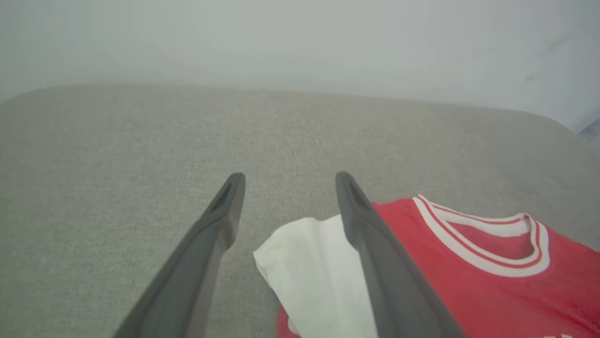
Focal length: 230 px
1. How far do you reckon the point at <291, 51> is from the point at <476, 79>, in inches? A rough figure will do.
19in or so.
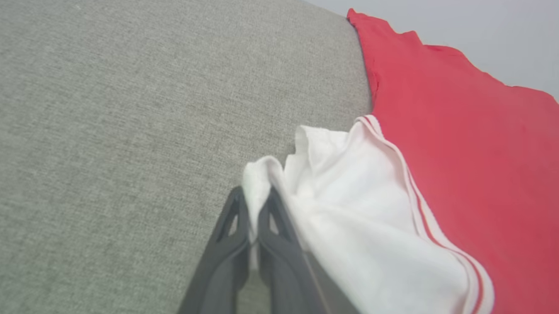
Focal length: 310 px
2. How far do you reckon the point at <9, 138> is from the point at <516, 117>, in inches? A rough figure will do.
16in or so.
